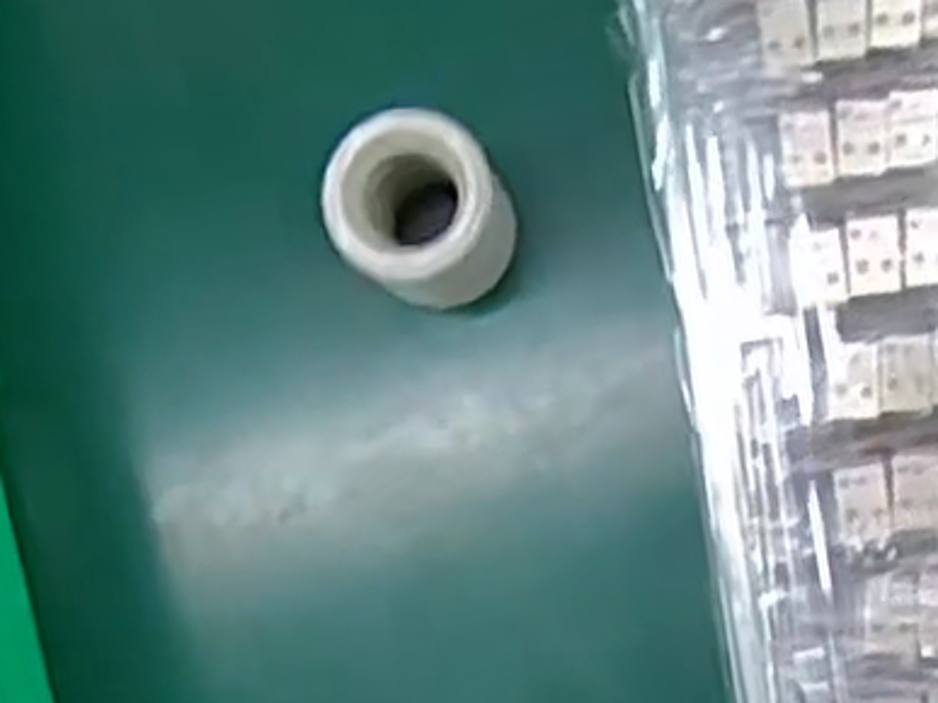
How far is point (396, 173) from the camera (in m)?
0.423
